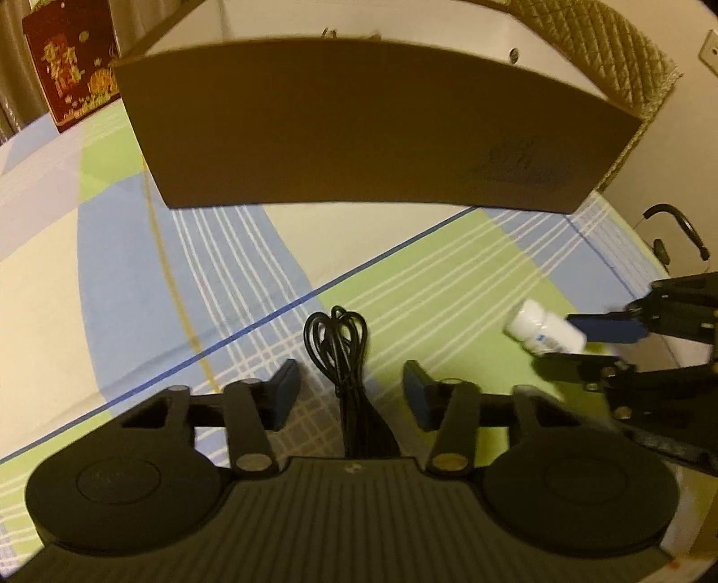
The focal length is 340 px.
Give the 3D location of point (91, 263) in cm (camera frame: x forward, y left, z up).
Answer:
(18.2, 18.6, 1.7)

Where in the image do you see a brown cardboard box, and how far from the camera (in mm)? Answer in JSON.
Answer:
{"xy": [359, 125], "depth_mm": 167}

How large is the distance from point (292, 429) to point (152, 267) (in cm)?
13.4

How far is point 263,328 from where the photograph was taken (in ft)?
0.585

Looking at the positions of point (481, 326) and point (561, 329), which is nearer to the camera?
point (561, 329)

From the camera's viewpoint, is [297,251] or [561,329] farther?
[297,251]

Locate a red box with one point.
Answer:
(72, 67)

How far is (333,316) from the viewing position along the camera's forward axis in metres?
0.179

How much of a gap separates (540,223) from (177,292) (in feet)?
0.892

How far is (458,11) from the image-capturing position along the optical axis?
272 mm

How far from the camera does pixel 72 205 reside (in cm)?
20.3

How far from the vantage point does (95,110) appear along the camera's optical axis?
0.870 ft

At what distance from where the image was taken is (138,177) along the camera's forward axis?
0.222 metres

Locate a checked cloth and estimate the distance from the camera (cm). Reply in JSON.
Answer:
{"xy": [134, 250], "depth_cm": 19.0}

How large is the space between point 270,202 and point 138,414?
0.562ft

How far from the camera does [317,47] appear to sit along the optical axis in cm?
12.3

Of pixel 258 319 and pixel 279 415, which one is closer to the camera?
pixel 279 415

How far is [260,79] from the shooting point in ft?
0.440

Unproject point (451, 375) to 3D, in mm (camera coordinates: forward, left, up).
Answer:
(176, -53, -49)

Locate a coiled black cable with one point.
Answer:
(340, 354)

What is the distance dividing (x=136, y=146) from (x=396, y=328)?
10.87 inches
